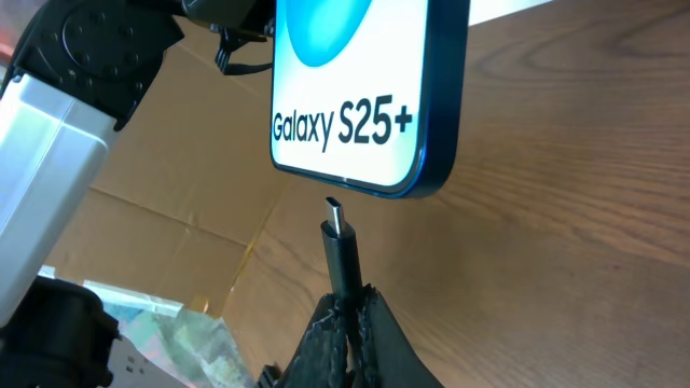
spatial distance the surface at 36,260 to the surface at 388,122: 0.269 m
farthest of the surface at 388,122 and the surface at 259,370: the surface at 259,370
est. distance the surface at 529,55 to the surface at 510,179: 0.204 m
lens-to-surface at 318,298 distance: 0.654 m
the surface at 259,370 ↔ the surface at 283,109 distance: 0.729 m
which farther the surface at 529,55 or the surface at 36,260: the surface at 529,55
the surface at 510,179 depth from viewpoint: 0.447 m
